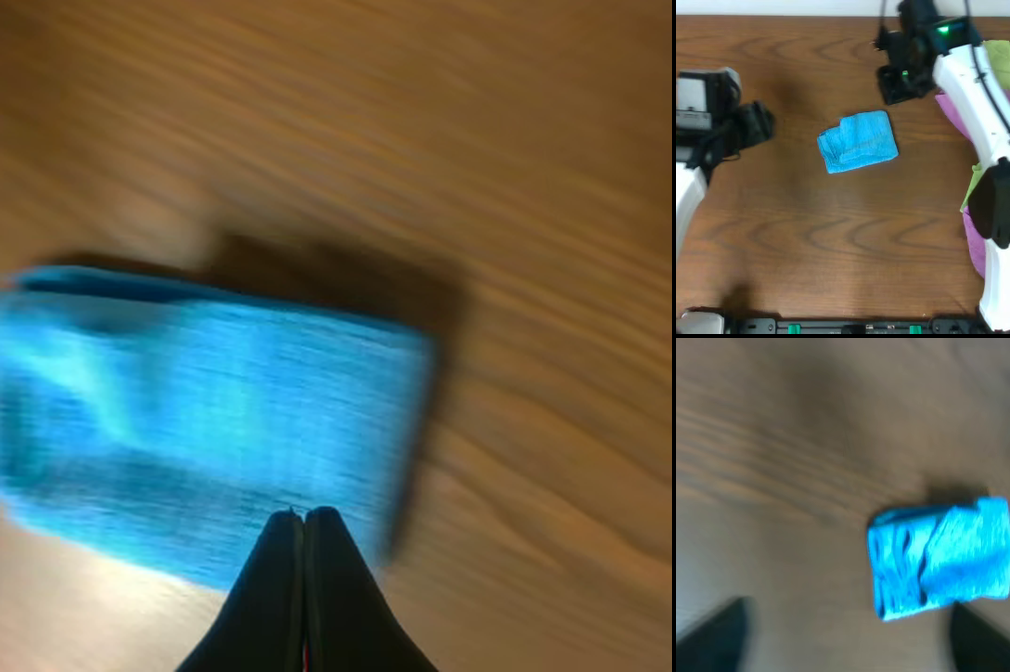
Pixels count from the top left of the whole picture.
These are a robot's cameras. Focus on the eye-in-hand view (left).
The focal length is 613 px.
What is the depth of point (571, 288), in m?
0.205
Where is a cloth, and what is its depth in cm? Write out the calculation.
Location: (201, 418)
Edge pixels: (159, 570), (215, 288)
Apparent span = √((215 − 159)² + (570 − 288)²) = 288 px
Actual span ≈ 10.7 cm
Distance = focal length × actual span / apparent span = 613 × 10.7 / 288 = 22.8 cm
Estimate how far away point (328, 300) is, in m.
0.225
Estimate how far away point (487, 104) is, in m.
0.201
